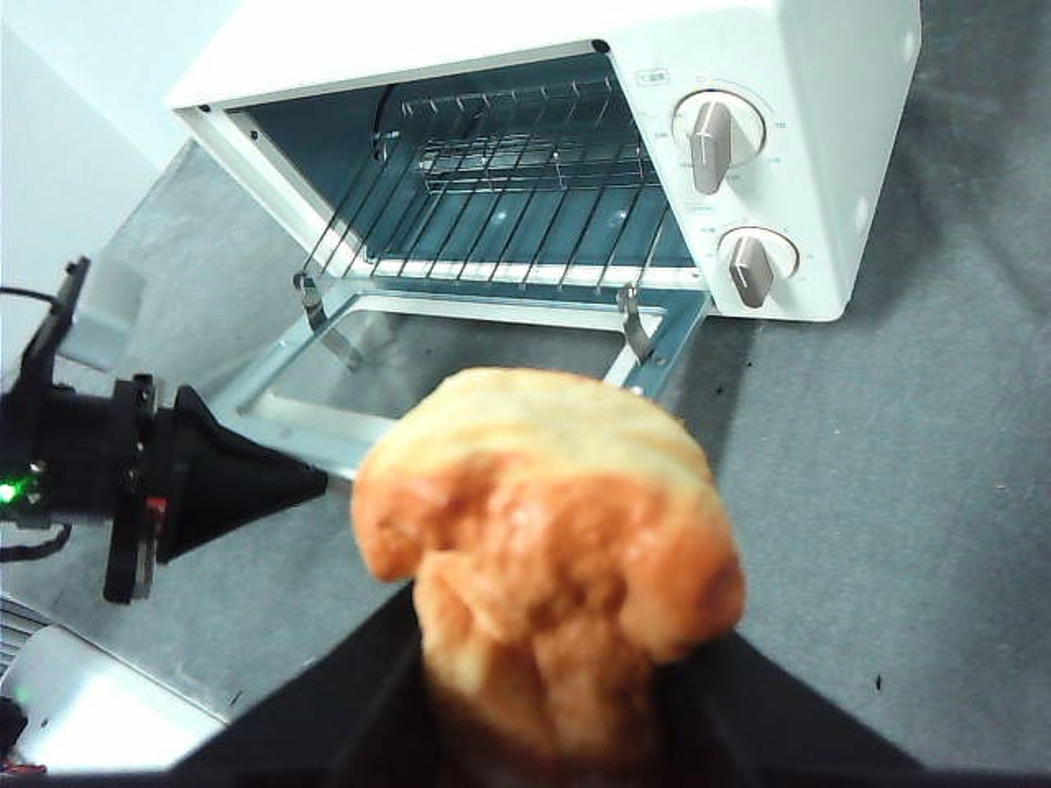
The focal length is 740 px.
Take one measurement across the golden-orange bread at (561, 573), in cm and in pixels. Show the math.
Real size ≈ 3.8 cm
Opposite edges: (419, 628), (724, 511)
Size in pixels = sqrt((724 - 419)^2 + (628 - 511)^2) = 327 px
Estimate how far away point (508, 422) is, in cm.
9.0
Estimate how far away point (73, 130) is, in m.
1.328
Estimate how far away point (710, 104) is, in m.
0.276
